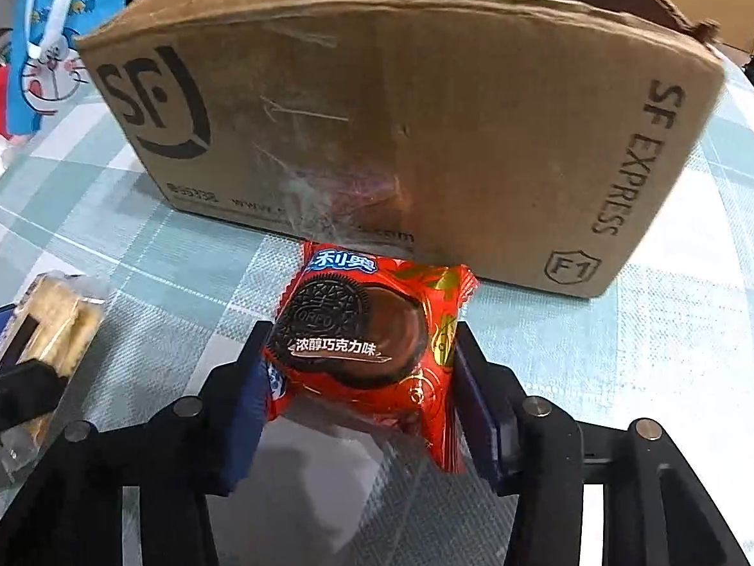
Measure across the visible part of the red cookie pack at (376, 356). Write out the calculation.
Physical size ≈ 5.0 cm
Endpoints: (269, 339), (452, 368)
Apparent size = sqrt((452 - 269)^2 + (368 - 339)^2) = 185 px
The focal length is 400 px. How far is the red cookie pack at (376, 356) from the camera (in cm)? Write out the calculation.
Depth = focal length * physical size / apparent size = 400 * 5.0 / 185 = 10.8 cm
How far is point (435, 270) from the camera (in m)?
0.12
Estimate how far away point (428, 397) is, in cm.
9.2
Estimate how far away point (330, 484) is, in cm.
11.8
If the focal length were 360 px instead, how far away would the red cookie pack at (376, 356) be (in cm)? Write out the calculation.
Depth = focal length * physical size / apparent size = 360 * 5.0 / 185 = 9.7 cm
